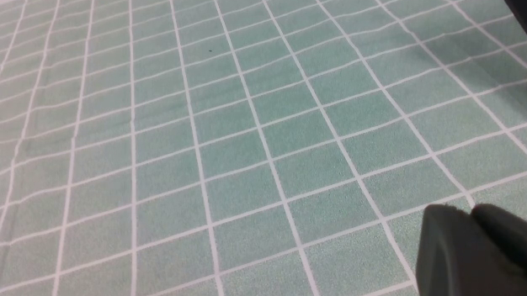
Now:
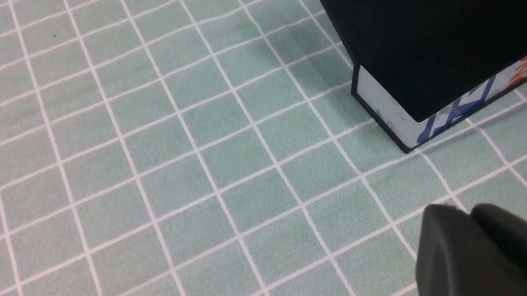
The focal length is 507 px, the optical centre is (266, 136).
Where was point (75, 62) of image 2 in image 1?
[225, 69]
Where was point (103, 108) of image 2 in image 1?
[245, 103]
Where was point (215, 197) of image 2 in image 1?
[355, 182]
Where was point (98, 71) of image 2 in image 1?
[246, 76]
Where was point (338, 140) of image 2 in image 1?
[513, 132]
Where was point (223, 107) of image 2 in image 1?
[370, 102]
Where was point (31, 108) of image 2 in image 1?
[179, 103]
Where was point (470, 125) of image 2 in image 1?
out of view
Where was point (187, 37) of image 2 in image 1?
[336, 46]
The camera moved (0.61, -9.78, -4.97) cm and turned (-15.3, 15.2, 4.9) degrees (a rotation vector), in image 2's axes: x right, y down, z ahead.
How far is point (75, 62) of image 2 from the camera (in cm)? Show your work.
Match in image 1: (225, 69)
Lens distortion: small
Corrected for the turn = (225, 69) rotated by (15.3, -15.2, -4.9) degrees = (61, -77)
Shift in y = -77 - 62 = -139 px
Pixels from centre = -77 - 136 = -213 px
Depth = (focal length * move down - pixels from centre * move ahead) / shift = (507 * (-9.78) - (-213) * (-4.97)) / (-139) = (-4958.46 - 1058.61) / (-139) = -6017.07 / (-139) = 43.3 cm
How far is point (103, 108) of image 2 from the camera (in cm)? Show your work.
Match in image 1: (245, 103)
Lens distortion: small
Corrected for the turn = (245, 103) rotated by (15.3, -15.2, -4.9) degrees = (90, -36)
Shift in y = -36 - 108 = -144 px
Pixels from centre = -36 - 136 = -172 px
Depth = (focal length * move down - pixels from centre * move ahead) / shift = (507 * (-9.78) - (-172) * (-4.97)) / (-144) = (-4958.46 - 854.84) / (-144) = -5813.3 / (-144) = 40.4 cm
